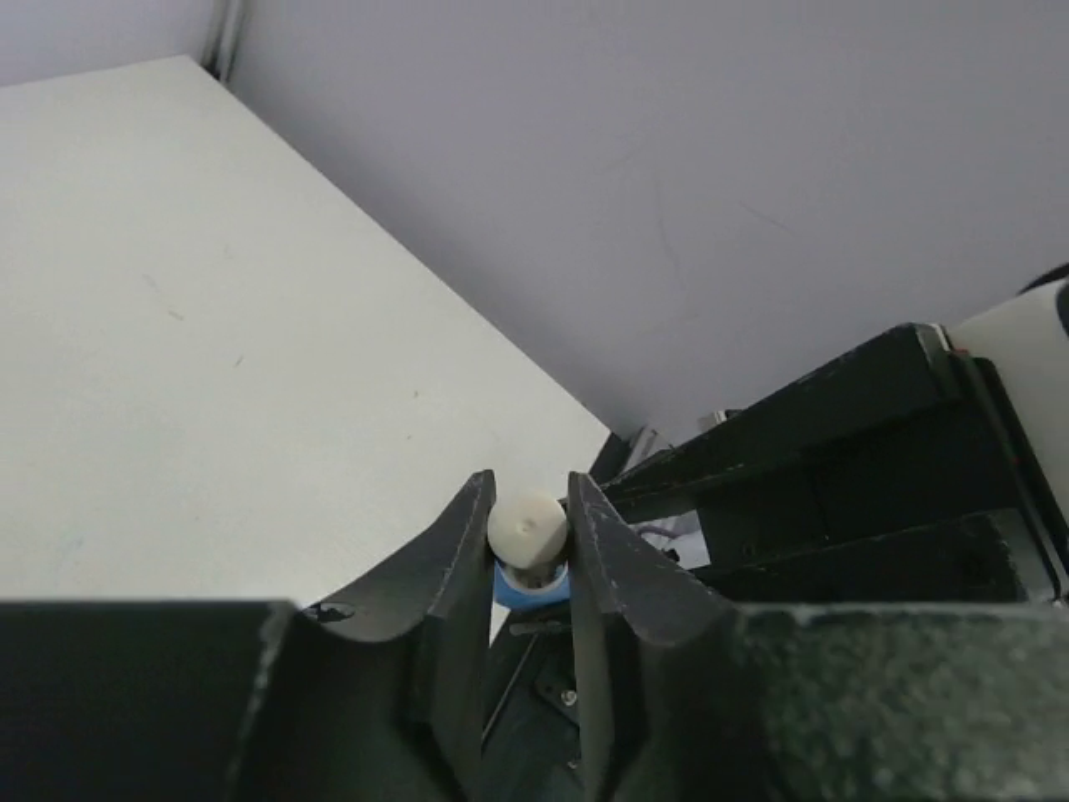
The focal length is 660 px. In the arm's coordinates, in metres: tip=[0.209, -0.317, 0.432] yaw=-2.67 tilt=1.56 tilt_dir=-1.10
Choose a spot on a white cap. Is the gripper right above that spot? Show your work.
White cap: at (528, 525)
Spot straight below the gripper: (208, 776)
Error right in the image ≈ -0.010 m, after correcting for the viewing angle (in raw pixels, the point is right of the landing spot)
Error up in the image ≈ -0.020 m, after correcting for the viewing angle (in raw pixels, the point is above the landing spot)
Image right, in the arm's axes = (cos(yaw), sin(yaw)) = (cos(-2.67), sin(-2.67)) = (-0.891, -0.454)
Image up, in the arm's axes = (-sin(yaw), cos(yaw)) = (0.454, -0.891)
Move = error right * image right + error up * image up = -0.010 * (-0.891, -0.454) + (-0.020) * (0.454, -0.891) = (0.000, 0.022) m
Goal = tip + move = (0.209, -0.317) + (0.000, 0.022) = (0.209, -0.295) m
Distance to move = sqrt(0.000^2 + 0.022^2) = 0.022 m
Lined up (within 0.02 m)? 0.022 >= 0.02, so no
